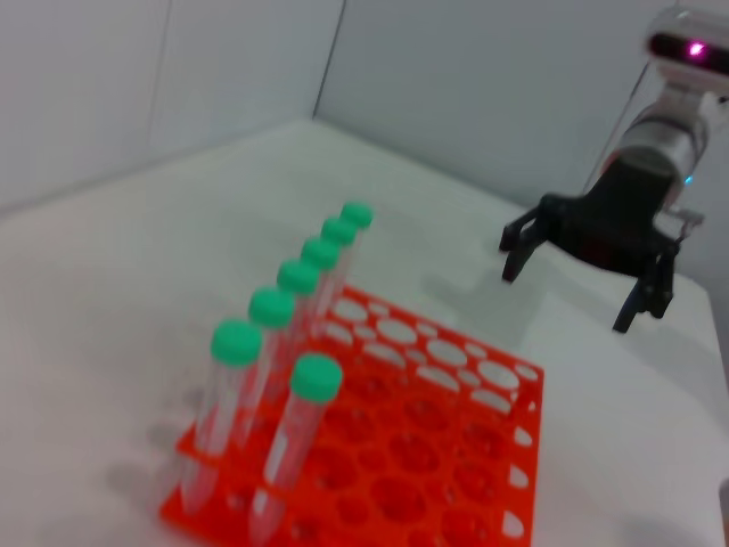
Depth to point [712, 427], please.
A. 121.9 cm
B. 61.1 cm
B. 61.1 cm
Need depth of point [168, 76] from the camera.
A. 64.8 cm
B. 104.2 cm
A. 64.8 cm
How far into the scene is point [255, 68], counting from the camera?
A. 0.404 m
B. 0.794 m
B. 0.794 m
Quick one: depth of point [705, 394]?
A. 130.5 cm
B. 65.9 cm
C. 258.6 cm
B. 65.9 cm
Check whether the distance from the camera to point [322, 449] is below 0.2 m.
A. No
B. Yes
A. No
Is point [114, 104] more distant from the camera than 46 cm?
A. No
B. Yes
B. Yes
